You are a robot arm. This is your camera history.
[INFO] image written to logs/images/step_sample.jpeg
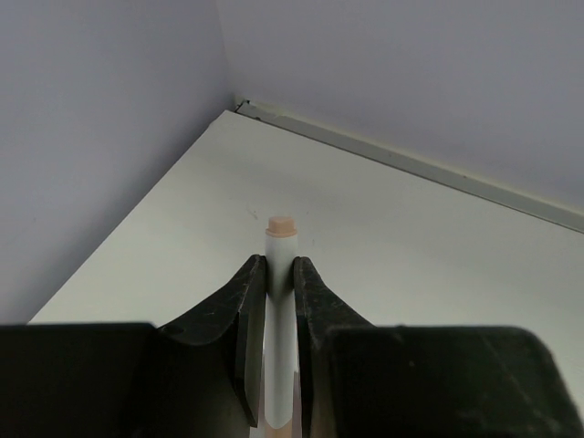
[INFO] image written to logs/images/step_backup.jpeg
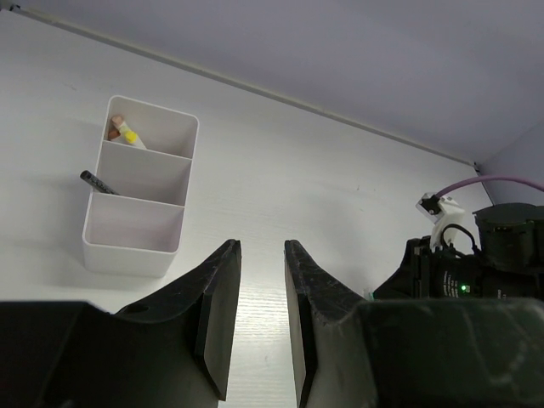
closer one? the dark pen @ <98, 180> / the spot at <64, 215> the dark pen @ <98, 180>
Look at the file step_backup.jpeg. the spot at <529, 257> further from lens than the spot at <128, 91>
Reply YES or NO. NO
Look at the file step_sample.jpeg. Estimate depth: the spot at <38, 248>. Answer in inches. 13.3 inches
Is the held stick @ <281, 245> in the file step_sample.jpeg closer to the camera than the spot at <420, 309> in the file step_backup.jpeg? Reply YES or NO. NO
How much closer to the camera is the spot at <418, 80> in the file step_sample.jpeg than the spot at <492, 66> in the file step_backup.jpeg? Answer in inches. 14.0 inches
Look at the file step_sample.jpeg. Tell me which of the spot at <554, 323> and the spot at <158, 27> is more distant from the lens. the spot at <158, 27>
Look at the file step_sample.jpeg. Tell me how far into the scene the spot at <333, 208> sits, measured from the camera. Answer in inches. 15.5 inches
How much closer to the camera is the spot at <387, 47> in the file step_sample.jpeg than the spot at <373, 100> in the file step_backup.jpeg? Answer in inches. 16.6 inches
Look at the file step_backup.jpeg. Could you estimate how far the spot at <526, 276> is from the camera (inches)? 13.2 inches
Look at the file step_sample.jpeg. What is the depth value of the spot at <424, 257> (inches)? 14.1 inches
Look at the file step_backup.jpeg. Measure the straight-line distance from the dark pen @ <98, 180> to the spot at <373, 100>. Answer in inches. 25.8 inches
